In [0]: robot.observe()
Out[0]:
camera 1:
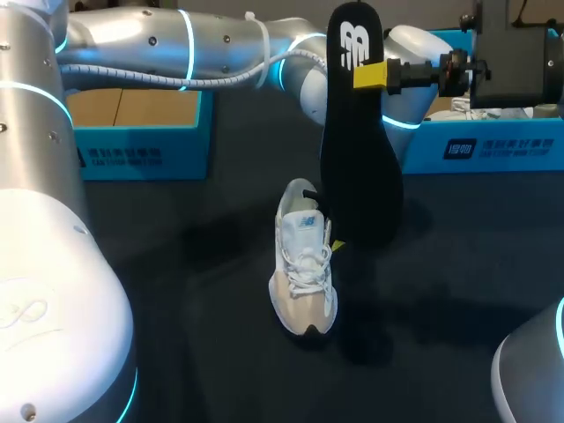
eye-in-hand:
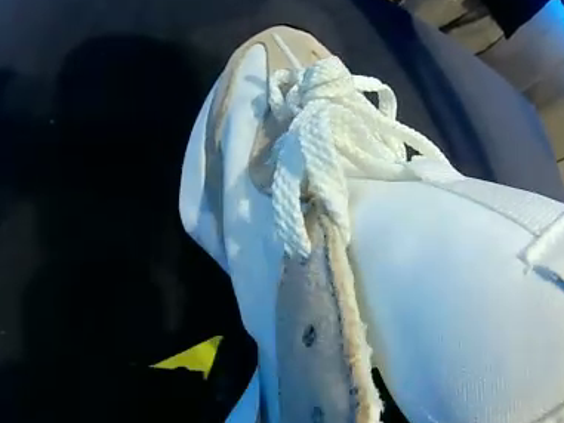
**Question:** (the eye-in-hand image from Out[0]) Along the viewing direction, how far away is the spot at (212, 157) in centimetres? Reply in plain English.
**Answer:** Roughly 12 cm.

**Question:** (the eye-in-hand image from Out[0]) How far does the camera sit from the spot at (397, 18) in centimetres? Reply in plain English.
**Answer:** I'd estimate 36 cm.

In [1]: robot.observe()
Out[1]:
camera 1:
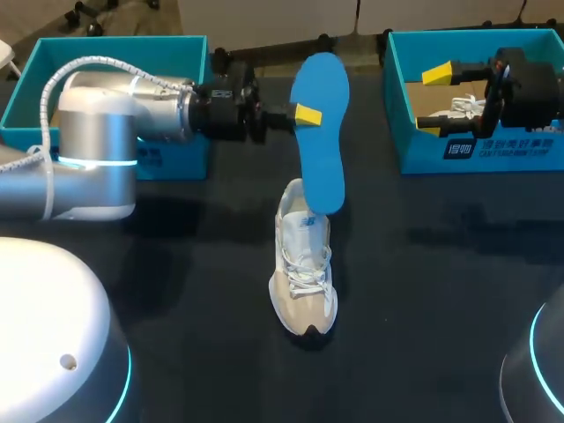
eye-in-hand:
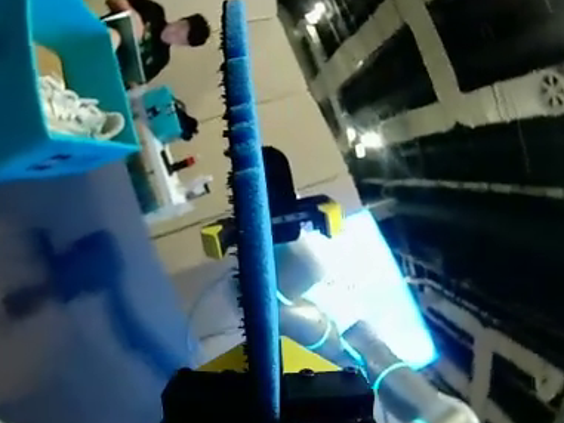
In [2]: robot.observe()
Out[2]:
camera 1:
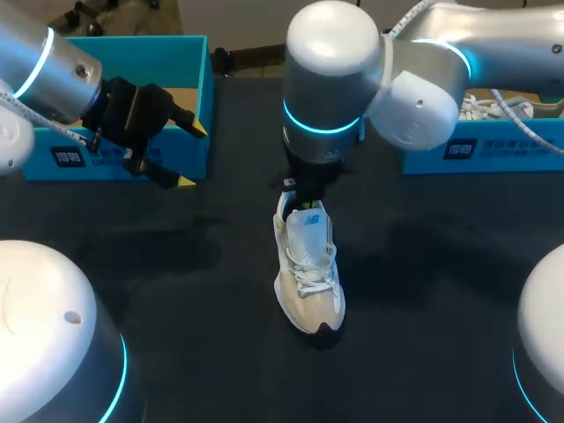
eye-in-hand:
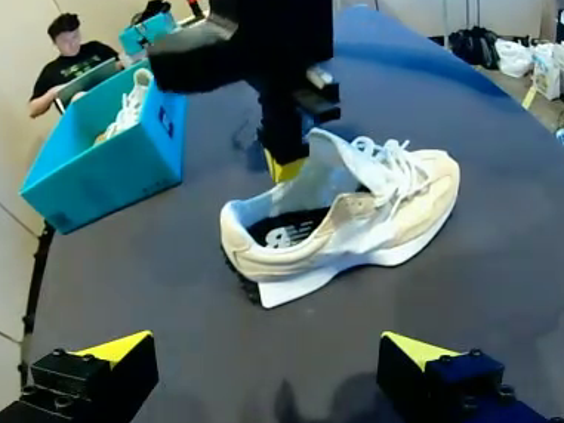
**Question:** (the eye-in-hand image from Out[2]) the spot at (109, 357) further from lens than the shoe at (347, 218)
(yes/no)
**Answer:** No.

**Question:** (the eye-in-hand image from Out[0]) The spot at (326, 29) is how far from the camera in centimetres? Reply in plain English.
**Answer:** 27 cm.

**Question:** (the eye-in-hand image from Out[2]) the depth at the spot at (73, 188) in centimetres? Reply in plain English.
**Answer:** Somewhere near 47 cm.

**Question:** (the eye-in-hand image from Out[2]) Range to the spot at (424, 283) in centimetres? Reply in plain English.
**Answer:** About 31 cm.

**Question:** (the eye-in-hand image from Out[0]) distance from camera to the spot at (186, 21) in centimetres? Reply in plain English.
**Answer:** That's 20 cm.

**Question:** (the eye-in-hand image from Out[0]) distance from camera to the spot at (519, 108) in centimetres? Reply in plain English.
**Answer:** Close to 50 cm.

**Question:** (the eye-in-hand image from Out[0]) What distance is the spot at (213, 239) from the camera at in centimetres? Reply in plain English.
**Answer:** I'd estimate 12 cm.

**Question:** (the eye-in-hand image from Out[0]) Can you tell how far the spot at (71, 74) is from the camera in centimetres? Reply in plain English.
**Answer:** The spot at (71, 74) sits about 15 cm away.

